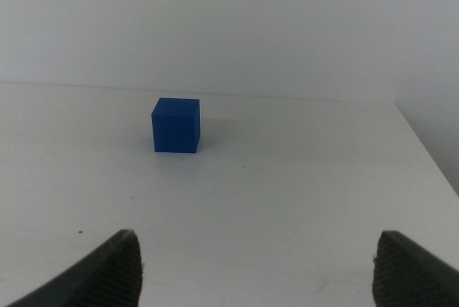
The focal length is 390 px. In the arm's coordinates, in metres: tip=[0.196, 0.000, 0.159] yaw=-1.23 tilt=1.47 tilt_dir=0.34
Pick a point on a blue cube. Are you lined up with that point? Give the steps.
Blue cube: at (175, 113)
Going straight down, the gripper lands: below the image
Offset right in the image ≈ -0.081 m
Offset up in the image ≈ 0.329 m
Image right, in the arm's axes = (cos(yaw), sin(yaw)) = (cos(-1.23), sin(-1.23)) = (0.334, -0.942)
Image up, in the arm's axes = (-sin(yaw), cos(yaw)) = (0.942, 0.334)
Move = offset right × image right + offset up × image up = -0.081 × (0.334, -0.942) + 0.329 × (0.942, 0.334) = (0.283, 0.186) m
Target = tip + move = (0.196, 0.000) + (0.283, 0.186) = (0.479, 0.186) m
Length of the move = √(0.283² + 0.186²) = 0.339 m
Lined up (within 0.02 m)? 0.339 ≥ 0.02, so no
